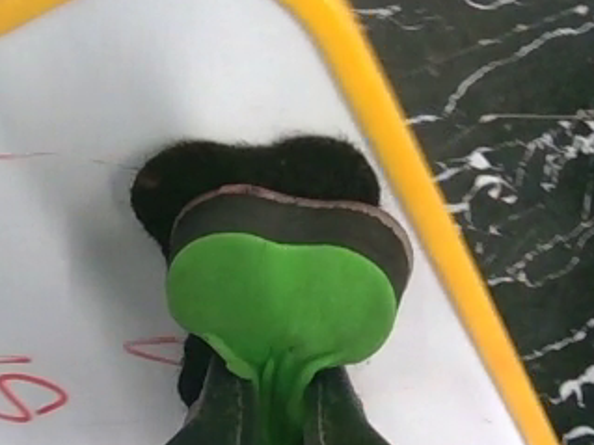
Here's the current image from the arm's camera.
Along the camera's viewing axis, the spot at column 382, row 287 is 11.6 centimeters out.
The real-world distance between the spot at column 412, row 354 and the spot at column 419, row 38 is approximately 23.3 centimeters.
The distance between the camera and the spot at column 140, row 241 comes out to 13.7 centimeters.
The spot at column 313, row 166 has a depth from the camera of 12.5 centimeters.
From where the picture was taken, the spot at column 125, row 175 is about 12.8 centimeters away.
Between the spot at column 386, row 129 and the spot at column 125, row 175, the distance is 4.1 centimeters.
